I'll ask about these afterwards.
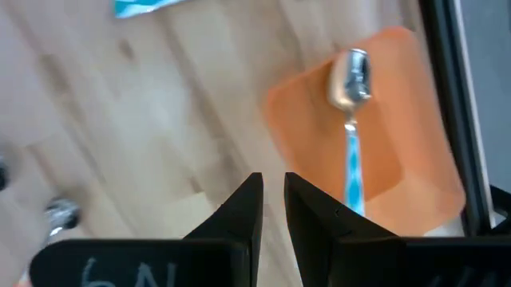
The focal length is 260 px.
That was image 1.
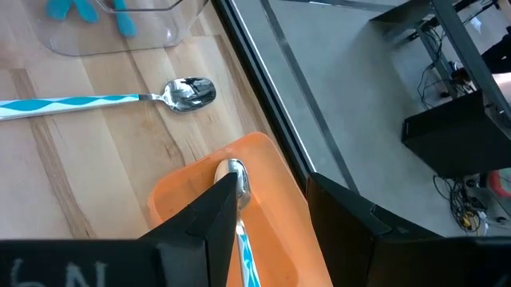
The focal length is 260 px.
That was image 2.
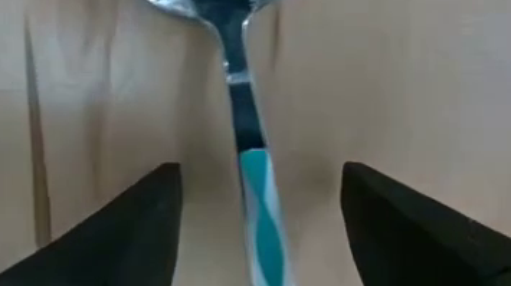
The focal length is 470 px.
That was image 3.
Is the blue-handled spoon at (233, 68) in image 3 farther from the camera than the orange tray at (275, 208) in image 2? No
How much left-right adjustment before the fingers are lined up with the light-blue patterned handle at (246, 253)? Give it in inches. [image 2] Left by 0.7 in
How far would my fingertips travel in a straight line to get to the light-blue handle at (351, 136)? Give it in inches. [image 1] 6.3 in
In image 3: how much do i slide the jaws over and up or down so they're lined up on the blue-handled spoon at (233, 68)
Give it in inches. Left by 0.4 in, up by 1.1 in
